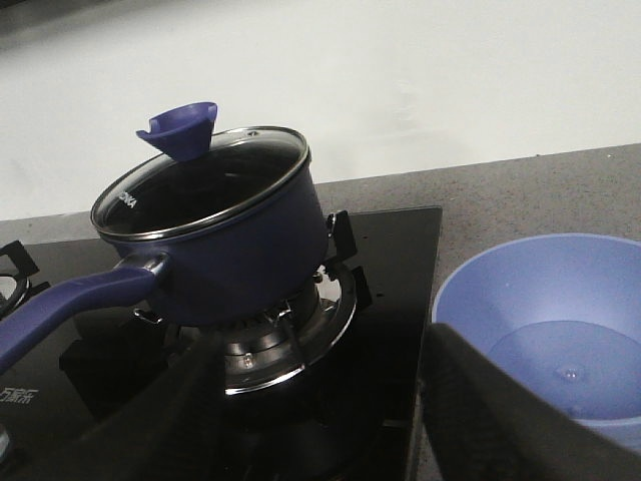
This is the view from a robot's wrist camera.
fingers -> the blue cup-shaped lid knob: lateral, vertical, depth?
Answer: 103 millimetres to the left / 11 millimetres up / 263 millimetres forward
The light blue bowl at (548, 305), relative to the gripper: left side or right side?
Answer: right
What lateral correction lines the TCP up with the long blue handle at (123, 286)?
Answer: 118 millimetres to the left
